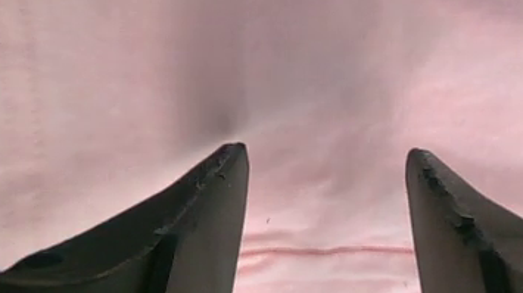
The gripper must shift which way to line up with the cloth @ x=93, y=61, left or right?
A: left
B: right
A
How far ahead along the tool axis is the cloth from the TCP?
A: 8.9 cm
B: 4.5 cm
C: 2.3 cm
C
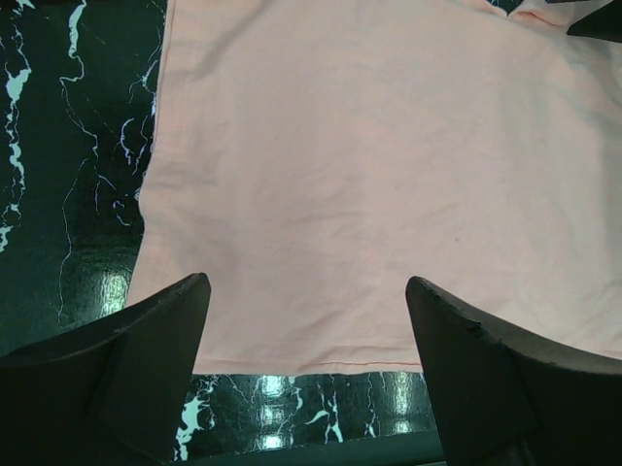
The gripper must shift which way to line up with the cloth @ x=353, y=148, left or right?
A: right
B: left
A
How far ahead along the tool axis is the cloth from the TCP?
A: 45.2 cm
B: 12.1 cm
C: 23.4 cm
C
